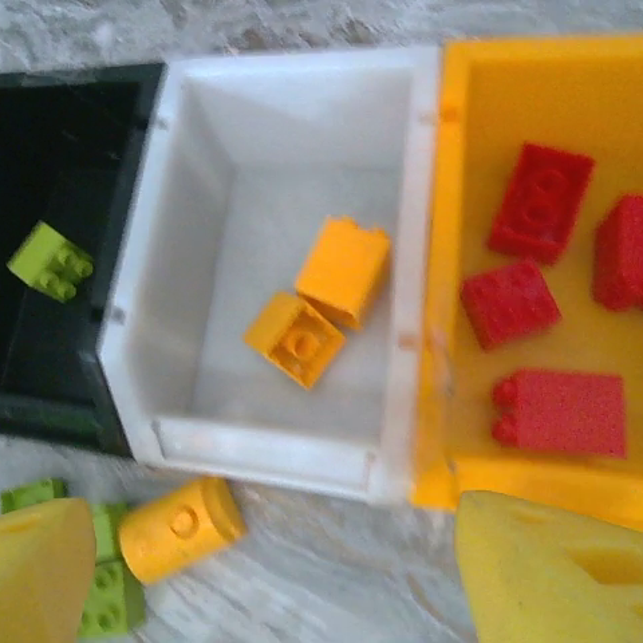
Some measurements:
Suppose the arm on whichever side of the frame is closer handles the black bin located at (x=12, y=401). Is that the left-side arm?

yes

To drag the black bin located at (x=12, y=401) toward the centre of the photo, which way should it be pulled, left or right?

right

